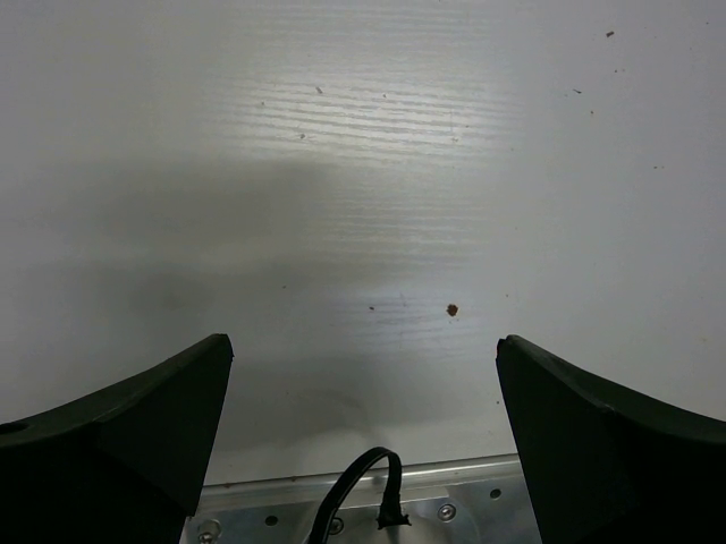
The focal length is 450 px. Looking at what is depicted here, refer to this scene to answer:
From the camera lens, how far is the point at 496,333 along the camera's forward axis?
0.228 meters

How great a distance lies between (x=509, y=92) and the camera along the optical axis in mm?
199

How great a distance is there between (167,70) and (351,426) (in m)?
0.180

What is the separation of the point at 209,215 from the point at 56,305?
0.076 m

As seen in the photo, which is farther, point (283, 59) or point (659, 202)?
point (659, 202)

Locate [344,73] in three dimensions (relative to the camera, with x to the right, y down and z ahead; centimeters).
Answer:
(-1.1, -8.6, 18.6)

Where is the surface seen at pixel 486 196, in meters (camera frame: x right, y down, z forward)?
(0.054, -0.038, 0.209)

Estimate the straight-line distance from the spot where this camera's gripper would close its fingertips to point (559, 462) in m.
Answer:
0.069

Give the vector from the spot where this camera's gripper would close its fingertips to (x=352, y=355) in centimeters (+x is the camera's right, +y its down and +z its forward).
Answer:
(-0.6, 1.6, 6.8)

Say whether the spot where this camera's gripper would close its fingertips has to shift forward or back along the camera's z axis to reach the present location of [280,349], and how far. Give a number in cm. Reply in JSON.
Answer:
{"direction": "forward", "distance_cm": 6.2}

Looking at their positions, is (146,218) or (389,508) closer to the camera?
(146,218)

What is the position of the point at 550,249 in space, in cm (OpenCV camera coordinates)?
(8.9, -1.4, 22.2)

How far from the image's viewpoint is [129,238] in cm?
18.7

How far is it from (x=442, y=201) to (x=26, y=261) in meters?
0.179

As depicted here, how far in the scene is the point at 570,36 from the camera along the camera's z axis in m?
0.198

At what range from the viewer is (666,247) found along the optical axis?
232 millimetres

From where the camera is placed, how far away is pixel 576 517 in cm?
9.4

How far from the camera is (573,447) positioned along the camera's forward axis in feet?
0.311

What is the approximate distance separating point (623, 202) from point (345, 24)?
15.7 centimetres

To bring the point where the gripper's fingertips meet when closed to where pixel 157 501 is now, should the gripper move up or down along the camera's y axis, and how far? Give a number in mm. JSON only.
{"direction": "down", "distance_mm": 27}

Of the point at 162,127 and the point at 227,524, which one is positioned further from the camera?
the point at 227,524

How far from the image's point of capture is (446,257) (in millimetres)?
213

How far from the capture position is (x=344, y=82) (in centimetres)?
18.7

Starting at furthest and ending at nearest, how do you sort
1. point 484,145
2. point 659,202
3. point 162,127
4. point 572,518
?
point 659,202 → point 484,145 → point 162,127 → point 572,518

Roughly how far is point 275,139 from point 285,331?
0.086m

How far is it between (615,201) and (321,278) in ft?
0.493

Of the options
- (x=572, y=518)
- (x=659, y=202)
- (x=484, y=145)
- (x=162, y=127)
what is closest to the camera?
(x=572, y=518)
